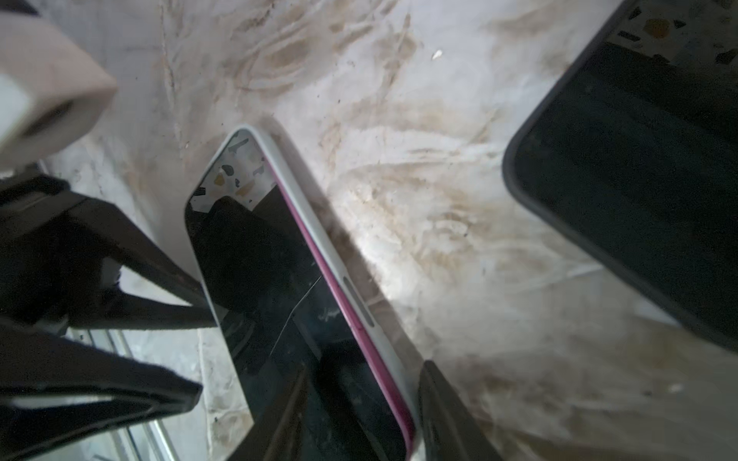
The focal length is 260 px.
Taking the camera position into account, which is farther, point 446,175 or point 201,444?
point 201,444

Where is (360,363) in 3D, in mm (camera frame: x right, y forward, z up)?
(-1, 96, -47)

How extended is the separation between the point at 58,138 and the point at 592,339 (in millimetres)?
174

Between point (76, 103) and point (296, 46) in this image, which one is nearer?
point (76, 103)

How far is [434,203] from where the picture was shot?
0.094 meters

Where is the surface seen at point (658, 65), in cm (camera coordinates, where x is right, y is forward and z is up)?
(7.0, 6.1, 3.6)

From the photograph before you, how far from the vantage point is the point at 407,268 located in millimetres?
99

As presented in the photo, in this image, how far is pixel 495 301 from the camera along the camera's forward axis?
86 mm

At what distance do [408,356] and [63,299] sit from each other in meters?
0.168

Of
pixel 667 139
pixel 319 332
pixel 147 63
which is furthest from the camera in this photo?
pixel 147 63

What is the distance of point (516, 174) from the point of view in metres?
0.075

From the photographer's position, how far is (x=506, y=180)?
0.077 metres

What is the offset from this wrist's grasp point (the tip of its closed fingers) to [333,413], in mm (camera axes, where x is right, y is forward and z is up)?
(-11, 8, -18)

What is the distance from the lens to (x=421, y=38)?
95 mm

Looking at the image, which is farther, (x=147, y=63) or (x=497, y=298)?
(x=147, y=63)

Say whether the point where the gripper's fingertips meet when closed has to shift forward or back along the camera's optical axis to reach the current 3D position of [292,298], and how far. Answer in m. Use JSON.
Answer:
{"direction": "forward", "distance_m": 0.019}

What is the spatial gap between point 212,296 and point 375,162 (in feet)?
0.360

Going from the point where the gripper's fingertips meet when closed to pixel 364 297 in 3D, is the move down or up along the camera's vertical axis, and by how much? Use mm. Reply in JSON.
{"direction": "up", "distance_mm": 23}

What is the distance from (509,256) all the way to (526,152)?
0.101 ft

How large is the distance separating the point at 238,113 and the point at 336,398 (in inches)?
5.49

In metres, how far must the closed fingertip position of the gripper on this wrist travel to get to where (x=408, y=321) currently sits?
0.025

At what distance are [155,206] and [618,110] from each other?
239 mm

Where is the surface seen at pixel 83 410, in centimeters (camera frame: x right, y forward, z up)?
(-10.9, 10.0, -6.6)

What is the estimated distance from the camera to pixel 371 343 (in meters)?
0.095

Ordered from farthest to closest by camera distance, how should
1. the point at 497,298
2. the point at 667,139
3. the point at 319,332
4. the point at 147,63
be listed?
the point at 147,63
the point at 319,332
the point at 497,298
the point at 667,139

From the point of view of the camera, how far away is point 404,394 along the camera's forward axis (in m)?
0.090

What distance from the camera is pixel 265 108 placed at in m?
0.132
